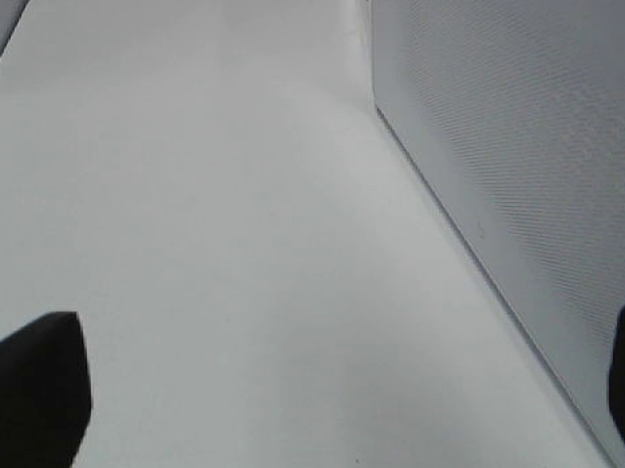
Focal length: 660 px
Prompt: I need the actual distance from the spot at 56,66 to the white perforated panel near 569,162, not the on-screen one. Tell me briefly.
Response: 48.4 centimeters or so.

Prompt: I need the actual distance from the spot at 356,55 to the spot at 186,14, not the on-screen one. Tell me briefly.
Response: 18.2 centimeters or so.

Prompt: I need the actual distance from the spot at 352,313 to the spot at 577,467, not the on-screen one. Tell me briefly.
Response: 15.0 centimeters or so.

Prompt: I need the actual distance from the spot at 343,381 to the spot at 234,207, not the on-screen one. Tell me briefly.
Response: 15.7 centimeters or so.

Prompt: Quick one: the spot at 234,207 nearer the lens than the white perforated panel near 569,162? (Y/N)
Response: N.

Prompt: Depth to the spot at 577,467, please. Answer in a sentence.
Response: That's 34.5 centimeters.

